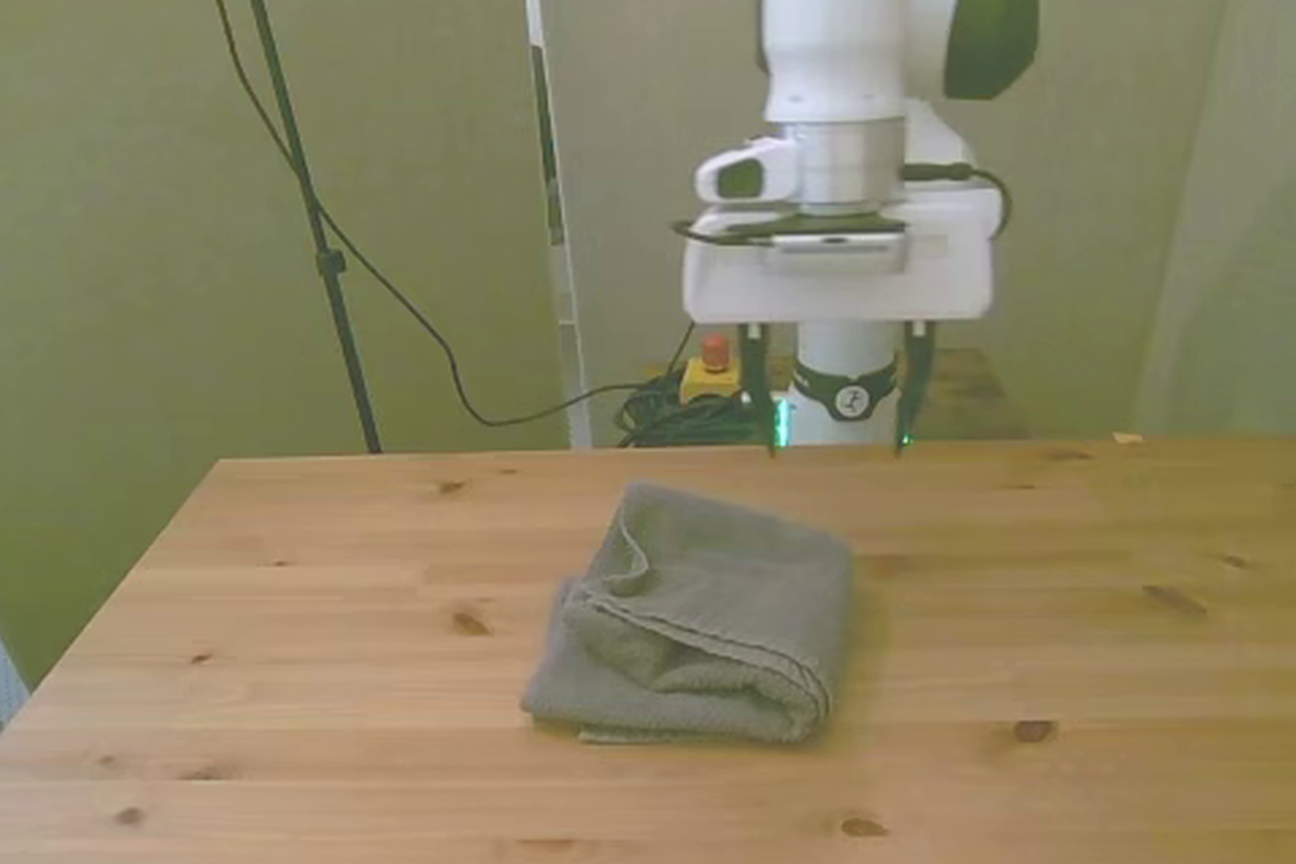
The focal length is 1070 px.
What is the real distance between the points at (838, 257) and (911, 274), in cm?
4.8
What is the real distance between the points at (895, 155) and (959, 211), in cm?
5.7
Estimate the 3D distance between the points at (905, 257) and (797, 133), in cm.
10.6
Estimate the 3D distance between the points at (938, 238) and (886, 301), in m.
0.049
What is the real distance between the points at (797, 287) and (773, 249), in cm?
2.9
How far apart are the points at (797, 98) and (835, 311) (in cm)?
13.5
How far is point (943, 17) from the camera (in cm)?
67.0
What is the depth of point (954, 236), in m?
0.674
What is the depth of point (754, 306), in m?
0.705
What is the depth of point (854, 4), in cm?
59.9
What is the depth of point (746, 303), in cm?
70.5
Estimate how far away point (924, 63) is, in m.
0.687
